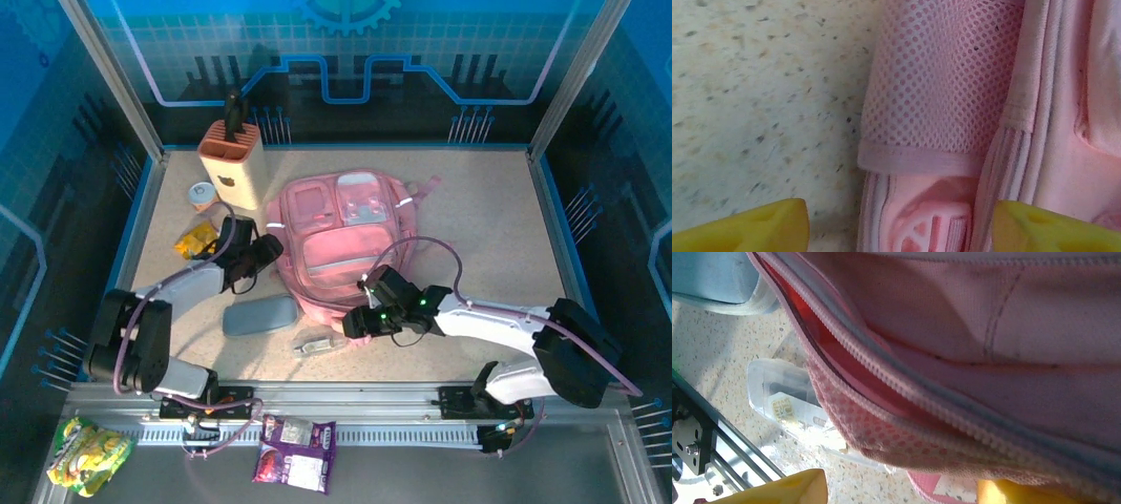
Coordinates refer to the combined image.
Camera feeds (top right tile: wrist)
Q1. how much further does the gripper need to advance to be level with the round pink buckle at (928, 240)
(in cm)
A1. 2.6 centimeters

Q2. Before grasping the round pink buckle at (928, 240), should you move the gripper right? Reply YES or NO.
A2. YES

